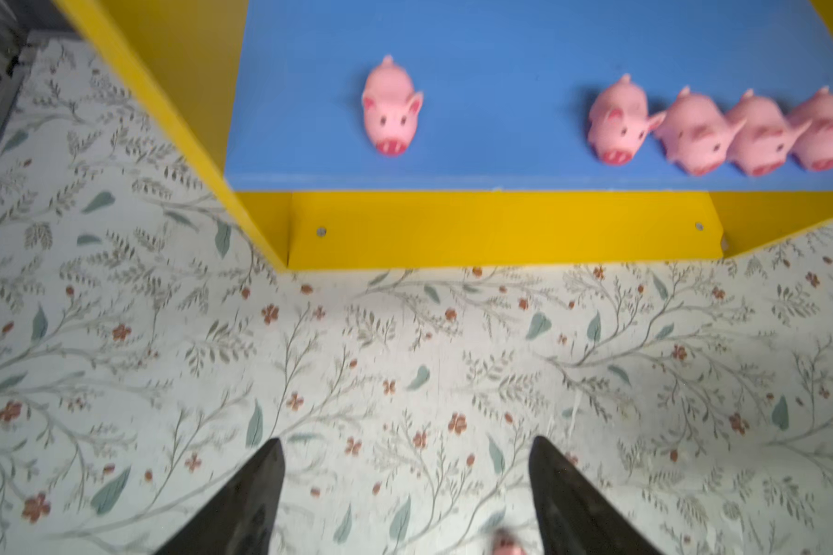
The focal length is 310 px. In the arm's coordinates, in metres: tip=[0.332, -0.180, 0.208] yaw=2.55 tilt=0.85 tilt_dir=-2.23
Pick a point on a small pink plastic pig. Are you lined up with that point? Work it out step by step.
Small pink plastic pig: at (391, 101)
Where the gripper would land if lowered vertically: (384, 427)
Offset right in the image ≈ -0.005 m (measured in the arm's xy plane; from this camera angle, the point appears right of the landing spot)
Offset up in the image ≈ 0.159 m
Image right, in the arm's axes = (cos(yaw), sin(yaw)) = (cos(2.55), sin(2.55)) = (-0.830, 0.558)
Image up, in the arm's axes = (-sin(yaw), cos(yaw)) = (-0.558, -0.830)
Move = offset right × image right + offset up × image up = -0.005 × (-0.830, 0.558) + 0.159 × (-0.558, -0.830) = (-0.085, -0.135) m
New position = tip + move = (0.332, -0.180) + (-0.085, -0.135) = (0.247, -0.315) m
Length of the move = √((-0.085)² + (-0.135)²) = 0.160 m
Lined up (within 0.02 m)? 0.160 ≥ 0.02, so no
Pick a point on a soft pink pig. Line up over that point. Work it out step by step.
Soft pink pig: at (694, 132)
Where the gripper would land if lowered vertically: (384, 427)
Offset right in the image ≈ 0.184 m
Offset up in the image ≈ 0.161 m
Image right, in the arm's axes = (cos(yaw), sin(yaw)) = (cos(2.55), sin(2.55)) = (-0.830, 0.558)
Image up, in the arm's axes = (-sin(yaw), cos(yaw)) = (-0.558, -0.830)
Move = offset right × image right + offset up × image up = 0.184 × (-0.830, 0.558) + 0.161 × (-0.558, -0.830) = (-0.243, -0.031) m
New position = tip + move = (0.332, -0.180) + (-0.243, -0.031) = (0.089, -0.211) m
Length of the move = √((-0.243)² + (-0.031)²) = 0.245 m
Lined up before the move (within 0.02 m)? 0.245 ≥ 0.02, so no
